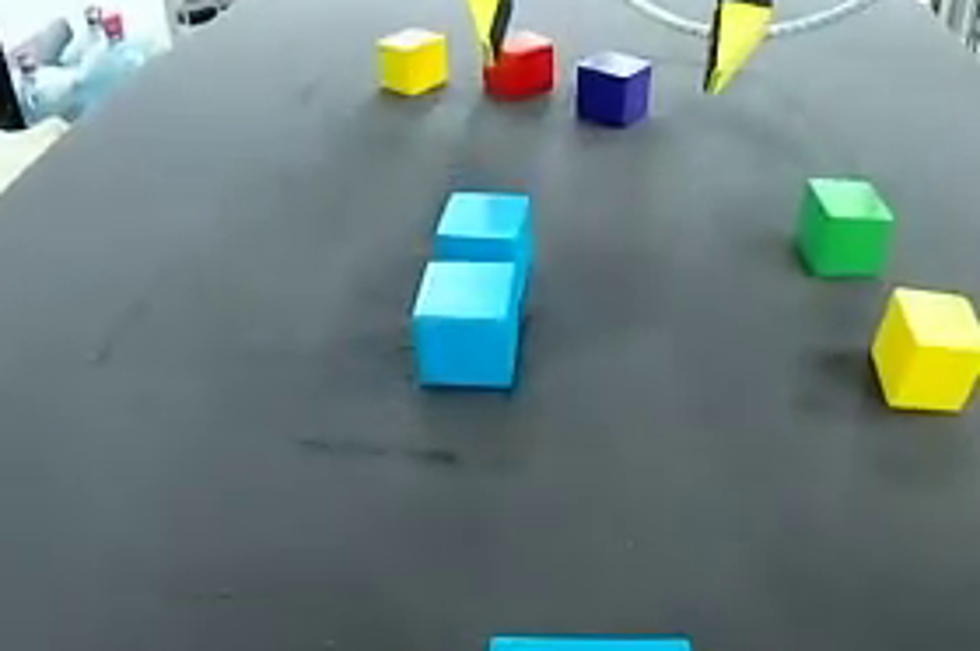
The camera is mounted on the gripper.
gripper opening for the blue cube at (470, 302) = 33 millimetres
distance camera to the green cube at (845, 236) = 280 millimetres
line length the purple cube at (610, 78) to the blue cube at (470, 302) = 197 millimetres
